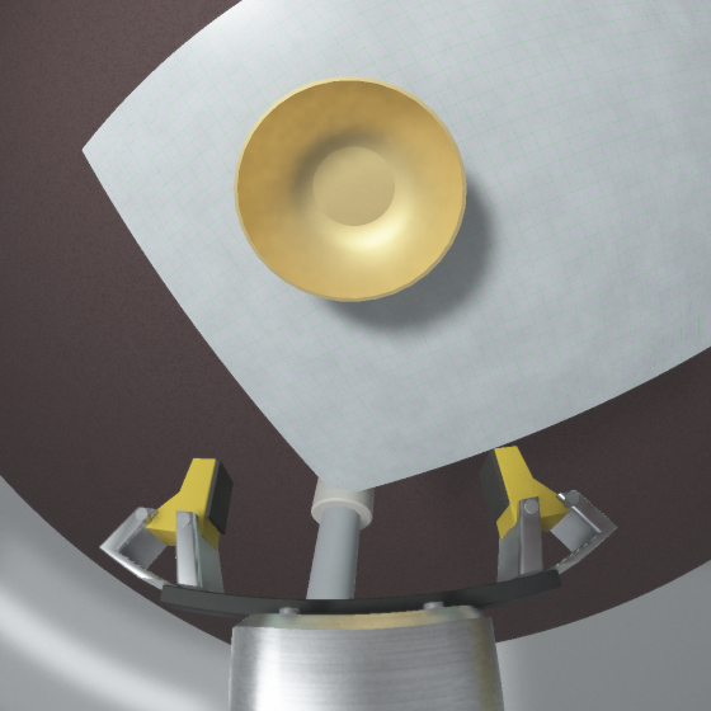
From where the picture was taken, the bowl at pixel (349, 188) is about 28.7 centimetres away.
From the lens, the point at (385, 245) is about 30.0 centimetres away.
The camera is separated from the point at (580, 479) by 148.8 centimetres.
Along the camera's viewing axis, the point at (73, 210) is 102.9 centimetres out.
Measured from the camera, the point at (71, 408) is 159.0 centimetres away.
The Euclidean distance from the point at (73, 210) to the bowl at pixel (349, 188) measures 137.6 centimetres.
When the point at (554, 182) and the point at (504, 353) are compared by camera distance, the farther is the point at (504, 353).
